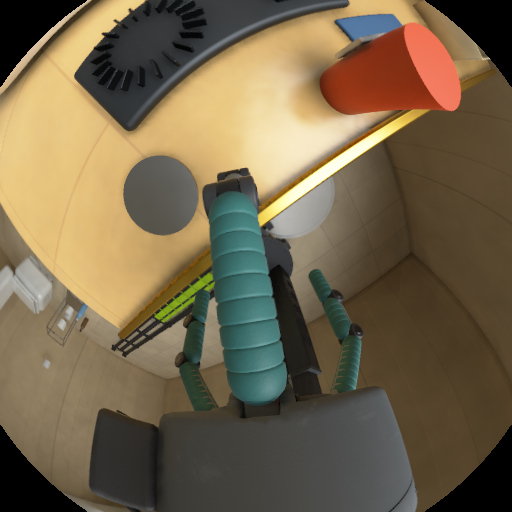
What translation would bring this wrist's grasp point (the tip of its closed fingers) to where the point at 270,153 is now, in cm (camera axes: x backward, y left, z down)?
(1.4, -1.7, -10.1)

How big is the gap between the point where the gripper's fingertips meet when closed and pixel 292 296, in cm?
73.8

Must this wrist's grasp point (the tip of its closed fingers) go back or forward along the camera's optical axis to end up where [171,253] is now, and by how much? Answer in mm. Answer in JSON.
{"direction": "forward", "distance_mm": 37}

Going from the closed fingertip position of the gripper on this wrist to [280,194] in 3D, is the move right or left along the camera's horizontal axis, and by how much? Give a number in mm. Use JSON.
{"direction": "right", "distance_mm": 27}

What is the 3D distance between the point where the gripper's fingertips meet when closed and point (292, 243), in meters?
1.127

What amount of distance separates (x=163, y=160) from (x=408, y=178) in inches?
56.39

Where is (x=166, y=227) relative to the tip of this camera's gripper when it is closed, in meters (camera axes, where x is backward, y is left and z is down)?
(-0.013, 0.097, -0.033)

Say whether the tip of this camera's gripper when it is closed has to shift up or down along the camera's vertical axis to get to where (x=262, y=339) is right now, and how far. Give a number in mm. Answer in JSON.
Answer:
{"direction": "down", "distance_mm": 18}

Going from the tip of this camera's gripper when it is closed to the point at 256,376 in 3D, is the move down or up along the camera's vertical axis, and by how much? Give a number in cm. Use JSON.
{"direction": "down", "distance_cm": 2.6}

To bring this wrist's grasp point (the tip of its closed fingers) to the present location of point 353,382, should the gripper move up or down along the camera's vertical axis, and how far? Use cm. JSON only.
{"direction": "down", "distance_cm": 7.5}

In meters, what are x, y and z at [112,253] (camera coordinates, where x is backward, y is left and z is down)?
(-0.203, 0.200, -0.003)

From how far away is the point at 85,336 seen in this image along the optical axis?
5.994 feet

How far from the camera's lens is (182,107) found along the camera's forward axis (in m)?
0.126

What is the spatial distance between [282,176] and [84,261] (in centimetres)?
31.4

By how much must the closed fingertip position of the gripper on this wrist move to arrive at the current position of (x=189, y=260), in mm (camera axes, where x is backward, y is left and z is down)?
(-45, 80, 5)

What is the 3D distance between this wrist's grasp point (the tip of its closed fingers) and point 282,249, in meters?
0.830

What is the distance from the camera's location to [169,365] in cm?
225.8

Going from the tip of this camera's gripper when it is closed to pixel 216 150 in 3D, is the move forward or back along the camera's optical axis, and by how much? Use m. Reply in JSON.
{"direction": "back", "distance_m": 0.021}

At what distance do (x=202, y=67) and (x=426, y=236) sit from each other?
1709 mm

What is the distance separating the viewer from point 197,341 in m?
0.139
